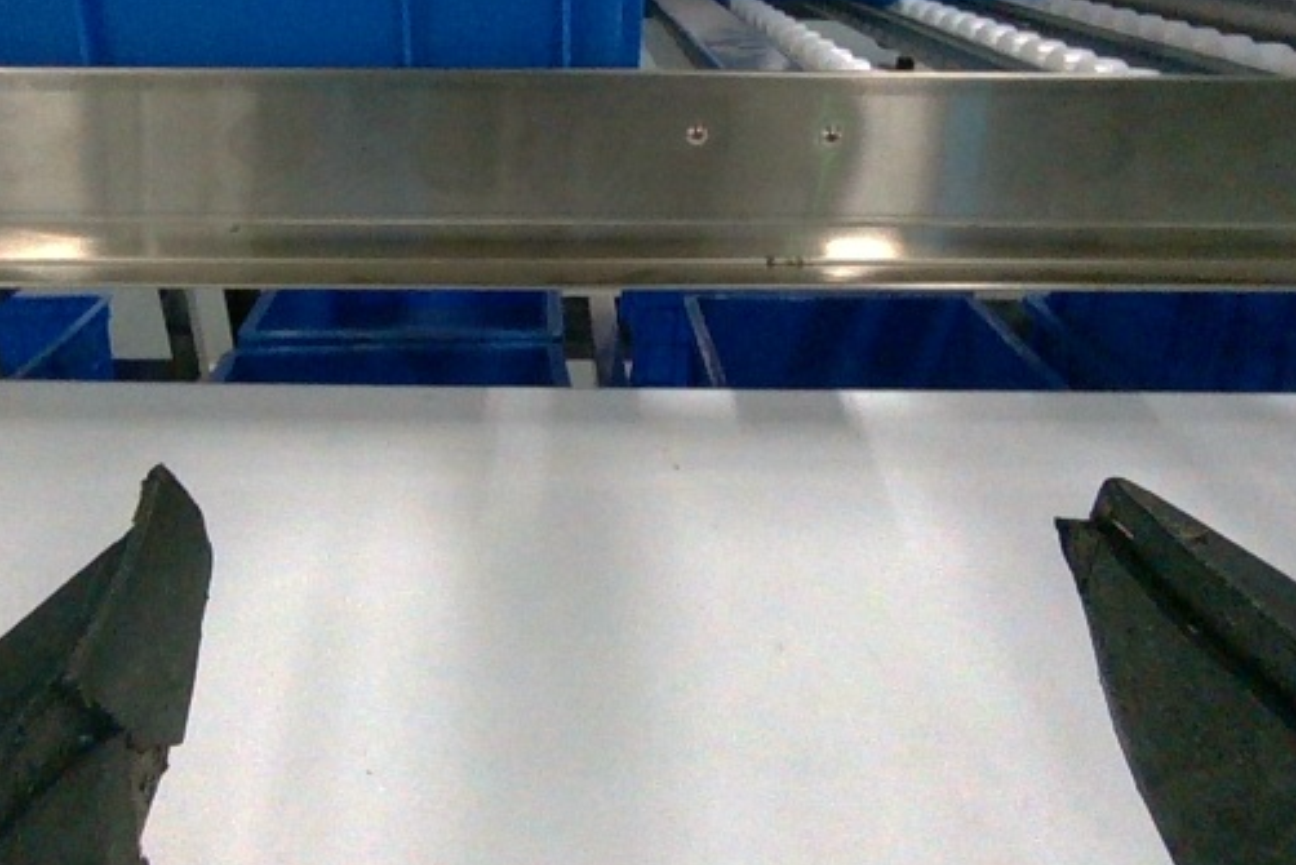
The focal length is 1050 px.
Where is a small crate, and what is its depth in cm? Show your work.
Pixel: (352, 362)
Edge pixels: (220, 364), (564, 364)
Apparent size = 564 − 220 = 344 px
Actual size ≈ 34.6 cm
Depth = focal length × actual size ÷ apparent size = 1050 × 34.6 ÷ 344 = 105.6 cm
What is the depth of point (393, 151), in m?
0.445
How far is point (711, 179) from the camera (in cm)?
45.5
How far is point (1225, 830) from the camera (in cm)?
8.5
